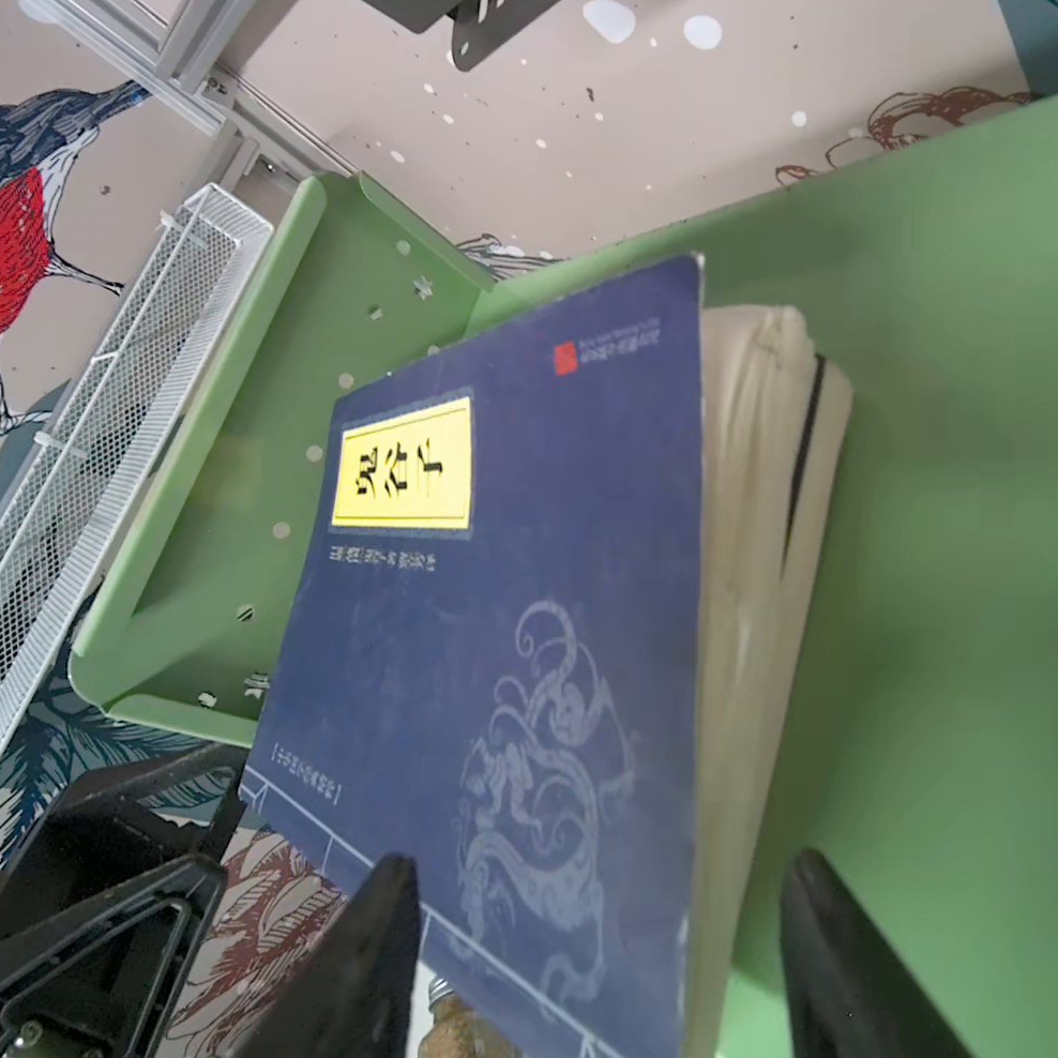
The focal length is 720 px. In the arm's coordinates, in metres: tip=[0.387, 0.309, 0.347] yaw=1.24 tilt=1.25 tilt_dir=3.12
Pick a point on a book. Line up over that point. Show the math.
Book: pixel (528, 700)
Spot straight below the gripper: (691, 906)
Offset right in the picture ≈ -0.033 m
Offset up in the picture ≈ 0.037 m
Picture right, in the arm's axes = (cos(yaw), sin(yaw)) = (cos(1.24), sin(1.24)) = (0.325, 0.946)
Picture up, in the arm's axes = (-sin(yaw), cos(yaw)) = (-0.946, 0.325)
Move = offset right * picture right + offset up * picture up = -0.033 * (0.325, 0.946) + 0.037 * (-0.946, 0.325) = (-0.046, -0.019) m
New position = tip + move = (0.387, 0.309) + (-0.046, -0.019) = (0.341, 0.290) m
Distance to move = sqrt((-0.046)^2 + (-0.019)^2) = 0.050 m
Already lined up (within 0.02 m)? 0.050 >= 0.02, so no
